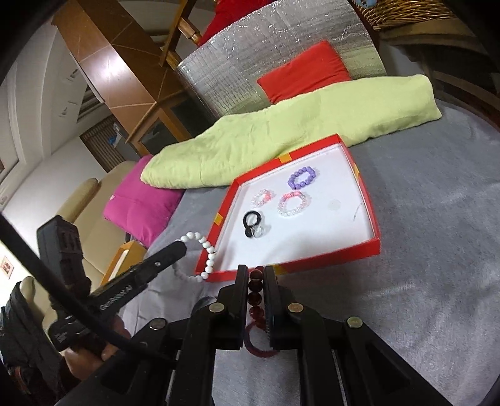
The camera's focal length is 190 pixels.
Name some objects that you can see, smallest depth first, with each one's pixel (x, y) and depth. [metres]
- red and white box: [338, 225], 0.231 m
- light green blanket: [358, 110], 0.307 m
- pink and clear bracelet: [282, 210], 0.313 m
- black hair tie: [249, 230], 0.317 m
- purple bead bracelet: [291, 182], 0.345 m
- pink and clear bracelet: [264, 196], 0.376 m
- red pillow: [319, 66], 0.586 m
- magenta pillow: [143, 210], 0.599 m

